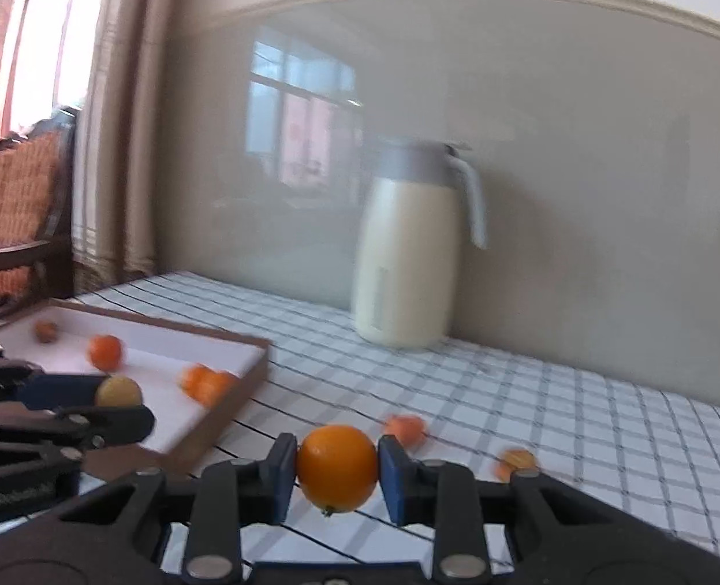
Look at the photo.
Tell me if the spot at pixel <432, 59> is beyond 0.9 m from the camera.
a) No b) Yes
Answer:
a
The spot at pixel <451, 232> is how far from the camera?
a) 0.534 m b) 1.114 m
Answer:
a
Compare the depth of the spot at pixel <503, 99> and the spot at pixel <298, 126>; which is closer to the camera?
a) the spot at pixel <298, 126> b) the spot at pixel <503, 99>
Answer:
b
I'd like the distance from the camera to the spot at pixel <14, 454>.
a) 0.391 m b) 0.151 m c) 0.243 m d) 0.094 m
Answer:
d
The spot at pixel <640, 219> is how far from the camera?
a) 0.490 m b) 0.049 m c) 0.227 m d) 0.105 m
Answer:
a
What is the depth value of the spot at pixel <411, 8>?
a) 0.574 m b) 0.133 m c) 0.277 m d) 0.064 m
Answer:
a
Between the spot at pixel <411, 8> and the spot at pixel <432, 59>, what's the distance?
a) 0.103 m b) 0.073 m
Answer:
a
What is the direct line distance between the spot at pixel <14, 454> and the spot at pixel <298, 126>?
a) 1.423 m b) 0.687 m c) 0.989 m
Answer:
b
